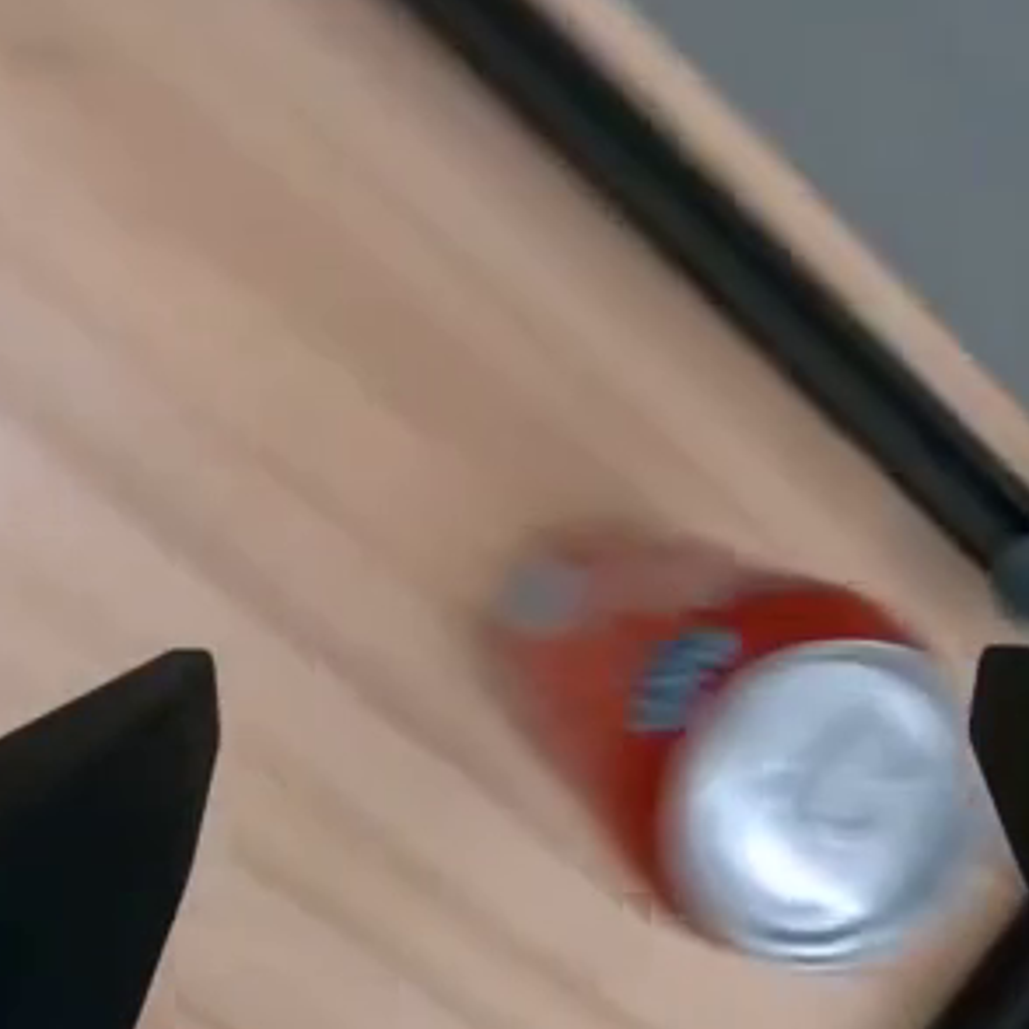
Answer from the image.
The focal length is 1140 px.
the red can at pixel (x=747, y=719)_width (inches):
2.3
